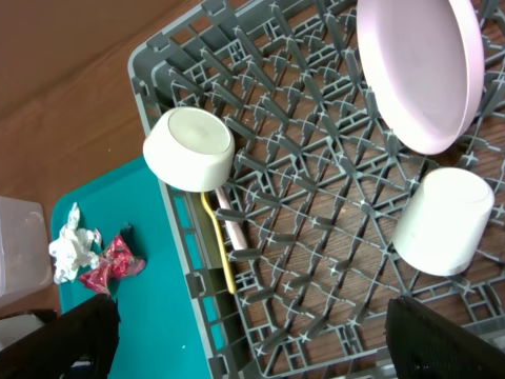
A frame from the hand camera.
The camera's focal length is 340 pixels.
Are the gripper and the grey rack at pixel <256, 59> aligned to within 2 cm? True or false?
false
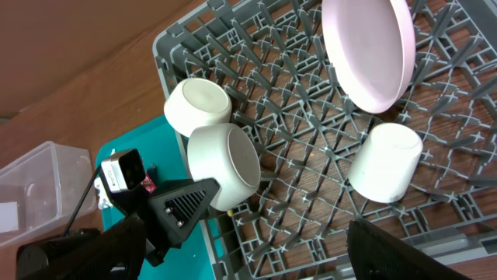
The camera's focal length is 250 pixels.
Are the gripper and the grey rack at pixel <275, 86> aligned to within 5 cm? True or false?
false
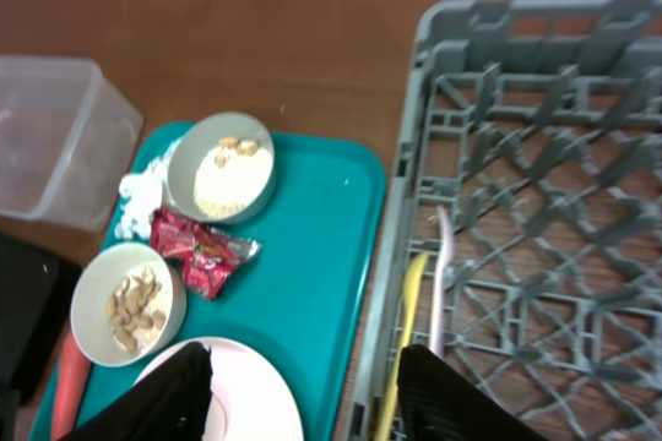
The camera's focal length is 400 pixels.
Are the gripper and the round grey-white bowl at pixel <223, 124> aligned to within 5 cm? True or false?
false
